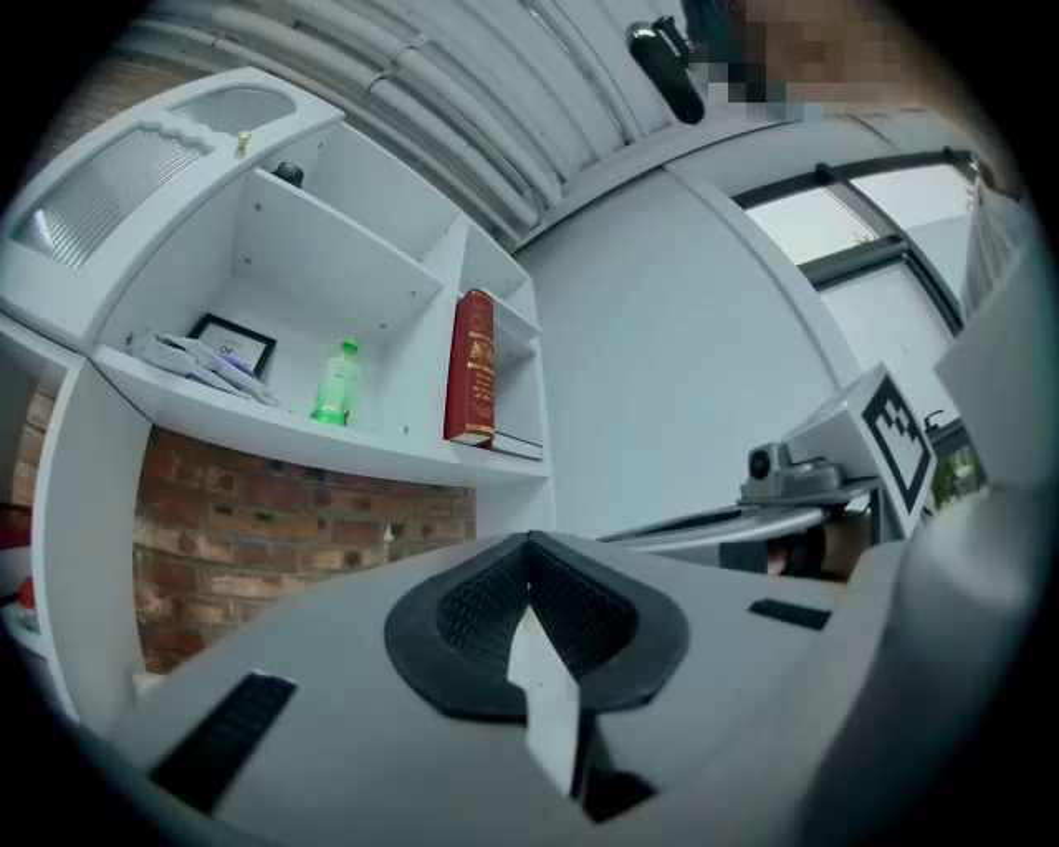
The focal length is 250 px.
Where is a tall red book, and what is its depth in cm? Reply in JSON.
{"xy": [475, 369], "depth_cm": 36.0}
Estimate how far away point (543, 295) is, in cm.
121.2
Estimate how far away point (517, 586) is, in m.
0.09
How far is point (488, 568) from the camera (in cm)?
7.5
